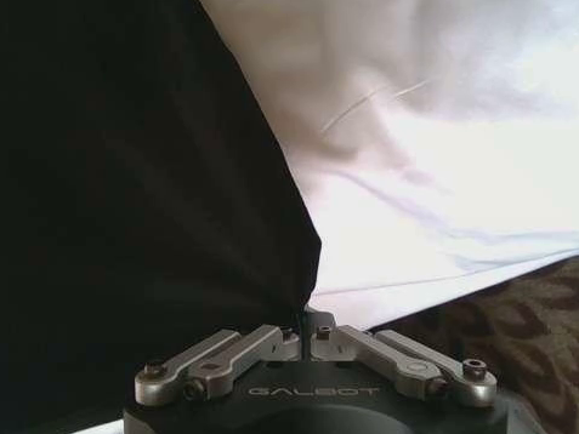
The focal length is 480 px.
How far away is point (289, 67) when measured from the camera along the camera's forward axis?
0.218m

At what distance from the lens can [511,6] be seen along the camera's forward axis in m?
0.192

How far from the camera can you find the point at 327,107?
0.224m

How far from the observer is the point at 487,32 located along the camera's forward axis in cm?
19.8

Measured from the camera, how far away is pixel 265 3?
20.7 cm

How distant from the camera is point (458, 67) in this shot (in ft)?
0.678

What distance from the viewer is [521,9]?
192mm
